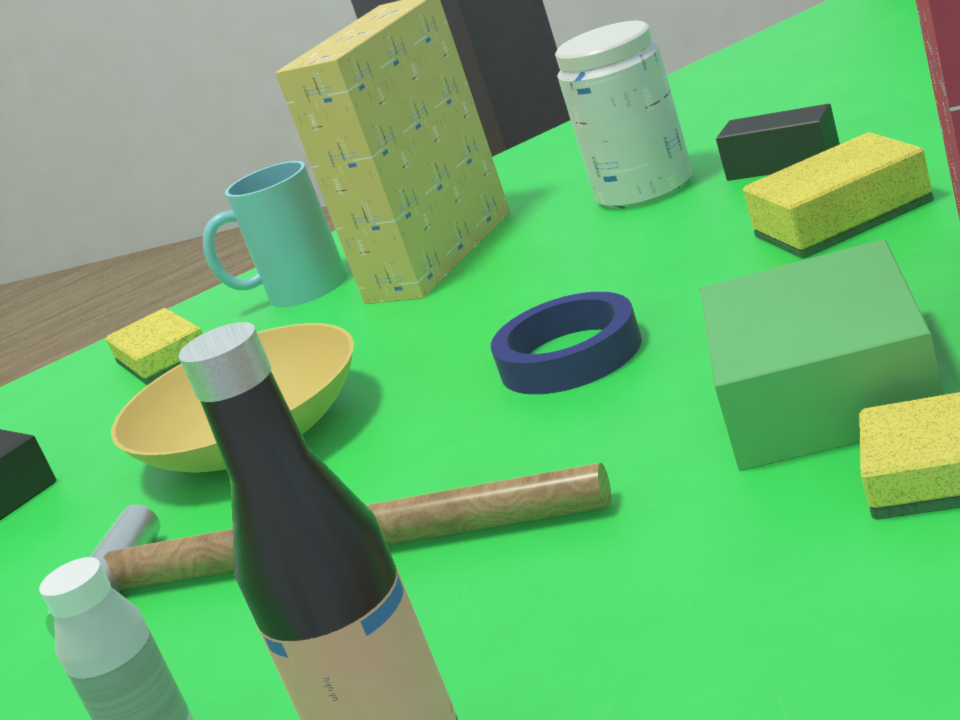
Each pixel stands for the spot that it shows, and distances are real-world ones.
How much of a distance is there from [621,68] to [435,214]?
19.0 cm

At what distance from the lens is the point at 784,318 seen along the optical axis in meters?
0.82

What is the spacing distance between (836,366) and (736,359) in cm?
5.5

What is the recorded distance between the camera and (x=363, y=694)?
575 mm

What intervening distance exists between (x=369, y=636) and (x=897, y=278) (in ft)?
1.32

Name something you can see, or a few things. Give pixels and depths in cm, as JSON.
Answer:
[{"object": "box", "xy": [775, 140], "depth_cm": 116.9}]

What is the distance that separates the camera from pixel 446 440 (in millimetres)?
944

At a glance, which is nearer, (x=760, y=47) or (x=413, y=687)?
(x=413, y=687)

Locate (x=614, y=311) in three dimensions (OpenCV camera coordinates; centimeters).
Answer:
(9.1, -3.3, 99.2)

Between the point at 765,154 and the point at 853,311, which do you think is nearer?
the point at 853,311

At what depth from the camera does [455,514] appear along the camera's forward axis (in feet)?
2.68

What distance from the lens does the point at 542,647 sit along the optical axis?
27.97 inches

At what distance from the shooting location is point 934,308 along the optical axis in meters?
0.89

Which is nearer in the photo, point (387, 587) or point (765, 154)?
point (387, 587)

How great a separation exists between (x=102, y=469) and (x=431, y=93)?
0.40 metres

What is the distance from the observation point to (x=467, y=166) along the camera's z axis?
4.105 ft

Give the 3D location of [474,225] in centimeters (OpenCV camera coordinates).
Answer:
(-0.5, -11.5, 125.5)

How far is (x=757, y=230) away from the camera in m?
1.07
